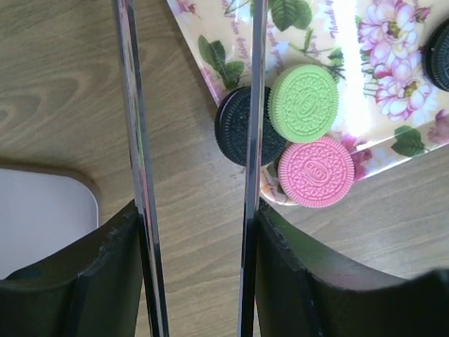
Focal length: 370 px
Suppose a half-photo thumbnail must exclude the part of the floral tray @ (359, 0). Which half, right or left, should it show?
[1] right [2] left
2
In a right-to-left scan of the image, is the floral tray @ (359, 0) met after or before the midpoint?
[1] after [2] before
2
